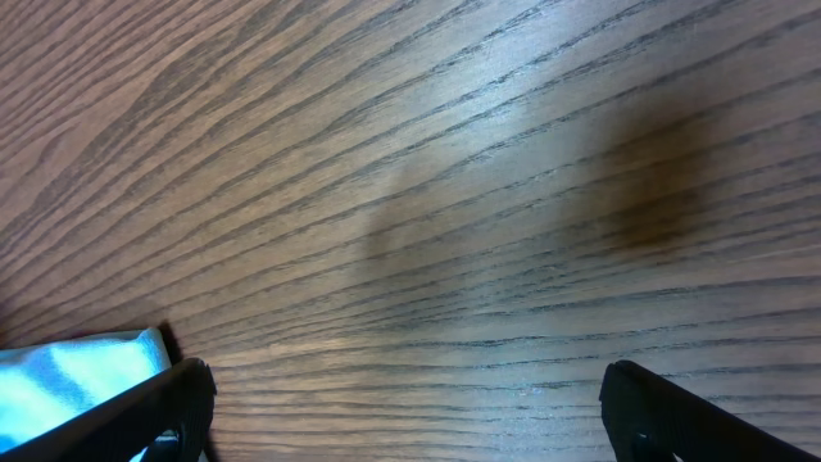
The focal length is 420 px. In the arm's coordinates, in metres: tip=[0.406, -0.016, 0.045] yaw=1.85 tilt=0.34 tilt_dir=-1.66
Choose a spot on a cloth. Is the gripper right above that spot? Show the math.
Cloth: pixel (64, 376)
Where the gripper would land: (455, 287)
Offset right in the image ~ -0.197 m
Offset up in the image ~ -0.076 m
Image right, in the arm's axes = (cos(yaw), sin(yaw)) = (cos(1.85), sin(1.85)) = (-0.276, 0.961)
Image up, in the arm's axes = (-sin(yaw), cos(yaw)) = (-0.961, -0.276)
Move = offset right * image right + offset up * image up = -0.197 * (-0.276, 0.961) + (-0.076) * (-0.961, -0.276) = (0.127, -0.168) m
Target = tip + move = (0.406, -0.016) + (0.127, -0.168) = (0.533, -0.184) m
Length of the move = sqrt(0.127**2 + (-0.168)**2) = 0.211 m
Lined up (within 0.02 m)? 0.211 >= 0.02, so no
